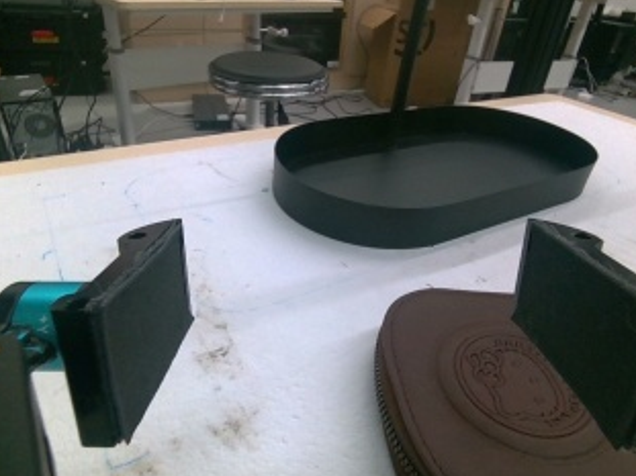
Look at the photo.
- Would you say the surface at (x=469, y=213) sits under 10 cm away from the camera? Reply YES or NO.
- NO
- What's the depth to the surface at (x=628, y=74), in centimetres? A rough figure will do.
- 354 cm
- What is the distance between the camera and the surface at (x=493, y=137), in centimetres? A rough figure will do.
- 46 cm
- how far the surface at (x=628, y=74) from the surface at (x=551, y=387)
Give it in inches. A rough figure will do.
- 171 in
